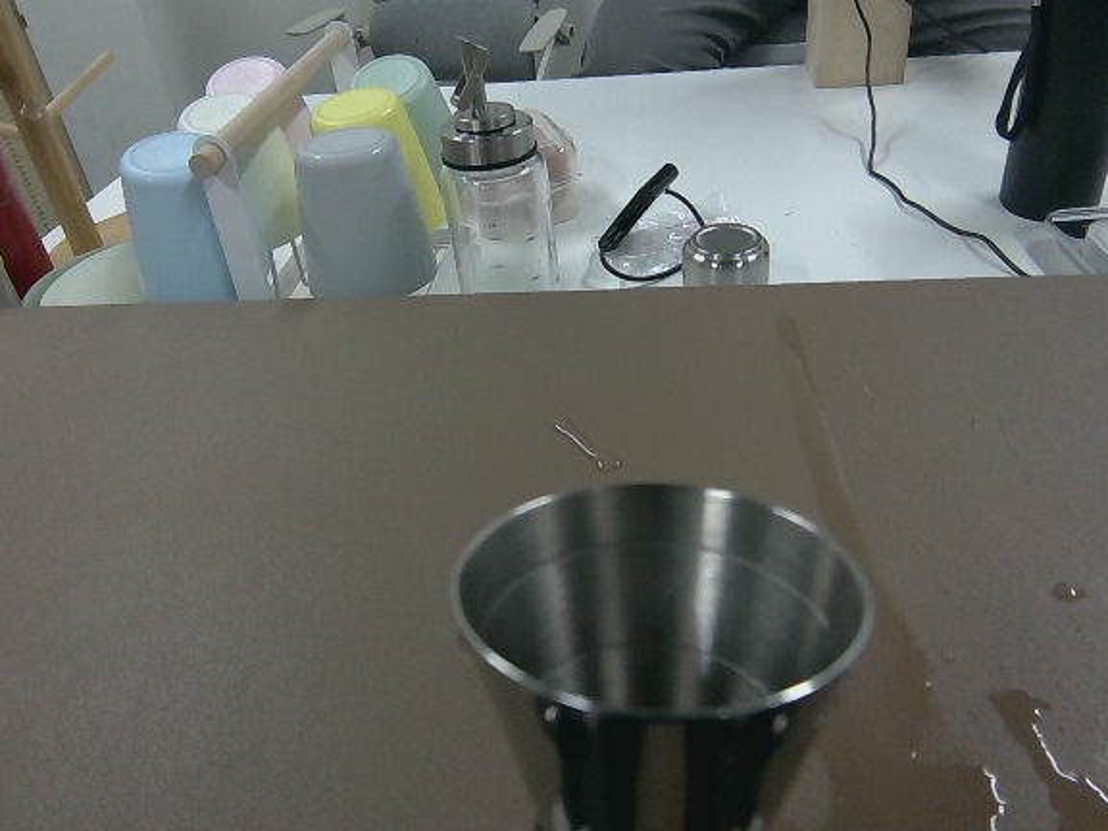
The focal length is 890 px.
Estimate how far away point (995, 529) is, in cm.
29.3
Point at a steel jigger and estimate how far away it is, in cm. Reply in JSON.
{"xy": [662, 620], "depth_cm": 20.9}
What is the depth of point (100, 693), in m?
0.270
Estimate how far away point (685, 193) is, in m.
0.774
